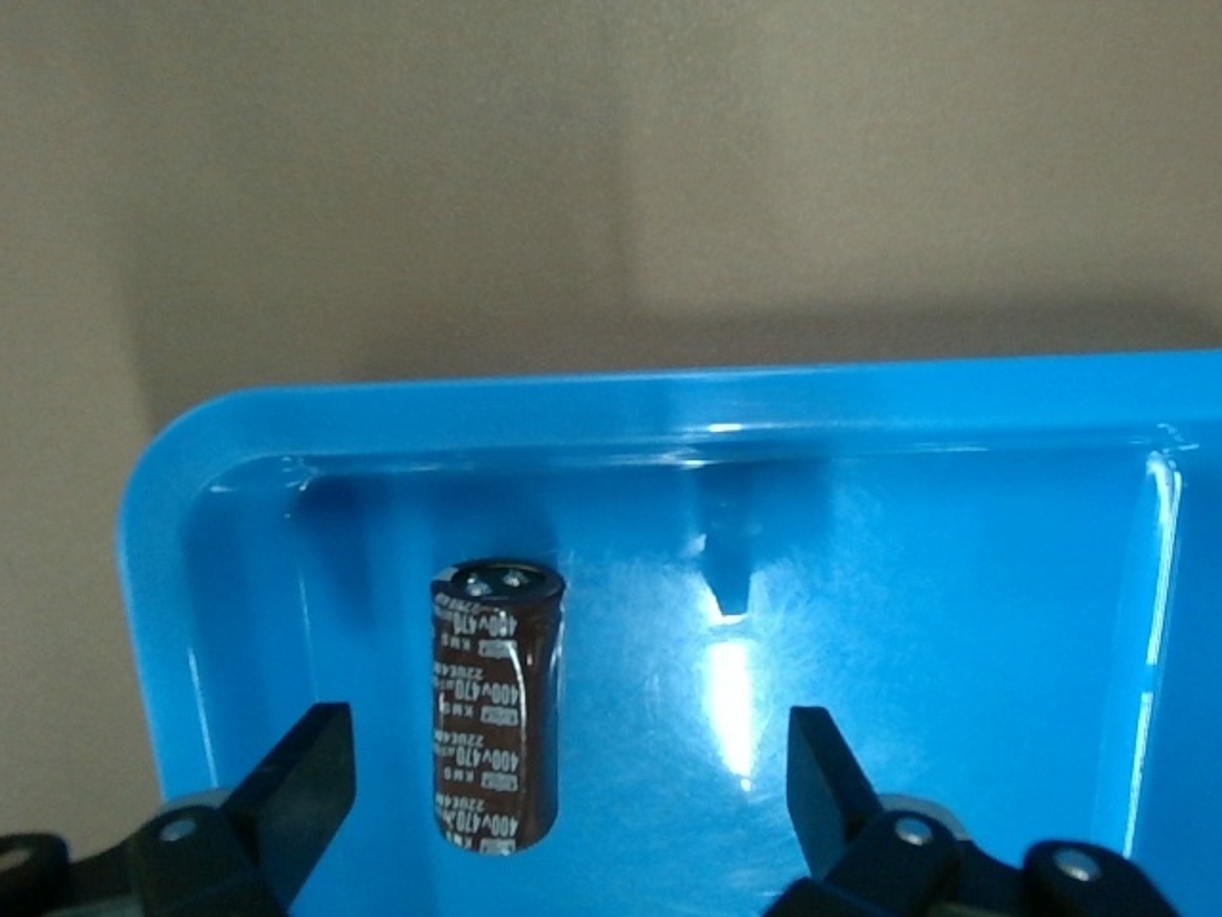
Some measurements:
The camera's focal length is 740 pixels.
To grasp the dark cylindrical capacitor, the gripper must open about 3cm.
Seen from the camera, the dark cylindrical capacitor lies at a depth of 16cm.
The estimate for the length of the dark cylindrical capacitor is 7cm.
